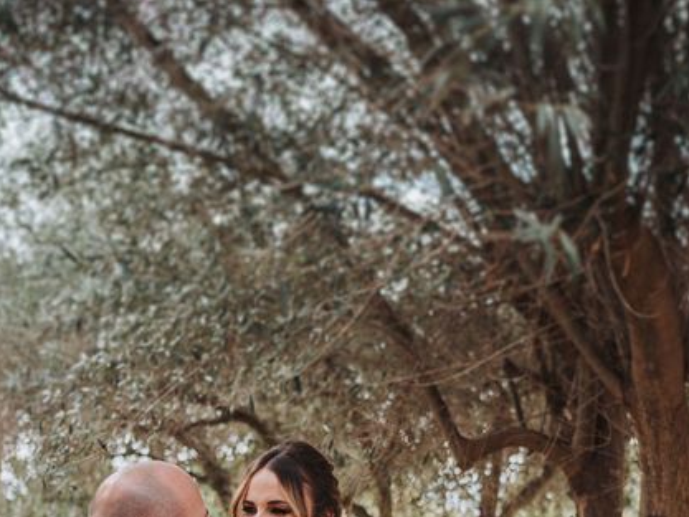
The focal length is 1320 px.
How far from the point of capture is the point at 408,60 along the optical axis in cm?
284

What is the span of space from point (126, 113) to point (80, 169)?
67 cm

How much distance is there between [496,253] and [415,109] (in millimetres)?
546

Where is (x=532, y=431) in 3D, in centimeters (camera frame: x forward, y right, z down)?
(403, 58, 53)

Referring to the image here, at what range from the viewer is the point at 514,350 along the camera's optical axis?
4.20m

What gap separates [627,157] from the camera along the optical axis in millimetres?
2703

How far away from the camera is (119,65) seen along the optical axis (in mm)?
3070

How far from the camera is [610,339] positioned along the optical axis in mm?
3797

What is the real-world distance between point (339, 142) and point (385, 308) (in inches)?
38.2

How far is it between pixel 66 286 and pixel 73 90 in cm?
232

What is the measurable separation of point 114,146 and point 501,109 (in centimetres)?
127

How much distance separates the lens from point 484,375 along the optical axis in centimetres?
434

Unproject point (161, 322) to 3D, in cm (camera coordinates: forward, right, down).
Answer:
(393, -54, 19)

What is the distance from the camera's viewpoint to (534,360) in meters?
4.35

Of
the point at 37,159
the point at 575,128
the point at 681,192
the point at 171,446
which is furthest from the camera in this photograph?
the point at 171,446

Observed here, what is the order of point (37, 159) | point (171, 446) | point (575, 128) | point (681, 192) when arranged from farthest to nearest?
1. point (171, 446)
2. point (37, 159)
3. point (681, 192)
4. point (575, 128)

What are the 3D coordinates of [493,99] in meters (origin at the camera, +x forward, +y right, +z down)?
(2.31, 0.26, -0.28)

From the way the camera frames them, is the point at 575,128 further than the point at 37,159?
No

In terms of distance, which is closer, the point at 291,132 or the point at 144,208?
the point at 291,132

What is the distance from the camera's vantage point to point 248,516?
3.45 m

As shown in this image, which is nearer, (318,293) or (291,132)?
(291,132)

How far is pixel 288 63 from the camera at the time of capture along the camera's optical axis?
2974mm

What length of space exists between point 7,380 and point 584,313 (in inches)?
94.5
